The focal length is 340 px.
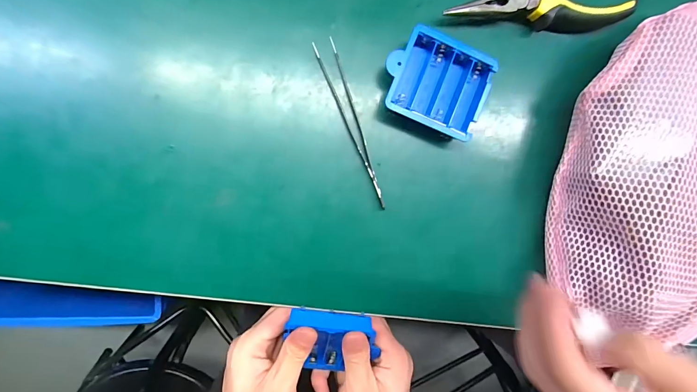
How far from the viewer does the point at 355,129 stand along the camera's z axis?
258 mm

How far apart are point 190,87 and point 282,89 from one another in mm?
66

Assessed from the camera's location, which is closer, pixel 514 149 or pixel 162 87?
pixel 162 87

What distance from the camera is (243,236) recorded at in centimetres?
25.4

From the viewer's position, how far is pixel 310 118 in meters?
0.256

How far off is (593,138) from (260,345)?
0.285 metres

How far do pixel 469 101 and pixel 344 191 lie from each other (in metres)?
0.118

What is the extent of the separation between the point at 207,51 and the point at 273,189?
11.3cm

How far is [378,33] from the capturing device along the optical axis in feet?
0.848

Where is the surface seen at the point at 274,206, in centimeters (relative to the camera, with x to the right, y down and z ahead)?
(-5.7, 0.8, 25.5)

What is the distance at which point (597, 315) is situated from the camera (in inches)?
9.26

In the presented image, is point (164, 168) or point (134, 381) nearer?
point (164, 168)

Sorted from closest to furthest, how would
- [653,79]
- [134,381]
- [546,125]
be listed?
[653,79]
[546,125]
[134,381]

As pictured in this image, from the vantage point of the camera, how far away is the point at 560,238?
0.257 m

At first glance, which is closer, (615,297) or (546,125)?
(615,297)

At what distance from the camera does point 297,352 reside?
0.248 meters

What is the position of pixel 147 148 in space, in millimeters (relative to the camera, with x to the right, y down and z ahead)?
(-146, -34, 242)

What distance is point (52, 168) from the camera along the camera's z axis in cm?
23.4

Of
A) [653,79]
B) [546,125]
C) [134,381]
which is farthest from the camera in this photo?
[134,381]

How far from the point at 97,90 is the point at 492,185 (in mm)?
303

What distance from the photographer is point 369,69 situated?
258 mm

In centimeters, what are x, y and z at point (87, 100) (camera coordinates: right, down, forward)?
(-18.4, -6.7, 23.6)

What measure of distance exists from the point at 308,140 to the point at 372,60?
0.079 m
